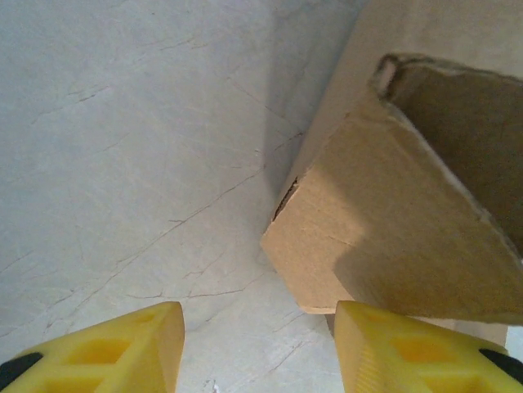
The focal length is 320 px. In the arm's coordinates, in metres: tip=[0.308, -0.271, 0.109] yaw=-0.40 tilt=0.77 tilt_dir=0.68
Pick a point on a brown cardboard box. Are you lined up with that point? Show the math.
Brown cardboard box: pixel (387, 250)
Going straight down, the gripper lands at: (190, 294)
Error right in the picture ≈ 0.018 m
Error up in the picture ≈ 0.019 m
Picture right, in the arm's axes = (cos(yaw), sin(yaw)) = (cos(-0.40), sin(-0.40)) = (0.921, -0.389)
Picture up, in the arm's axes = (-sin(yaw), cos(yaw)) = (0.389, 0.921)
Move = error right × picture right + error up × picture up = 0.018 × (0.921, -0.389) + 0.019 × (0.389, 0.921) = (0.024, 0.010) m
New position = tip + move = (0.308, -0.271) + (0.024, 0.010) = (0.332, -0.261) m
Length of the move = √(0.024² + 0.010²) = 0.026 m
Lined up (within 0.02 m)? 0.026 ≥ 0.02, so no
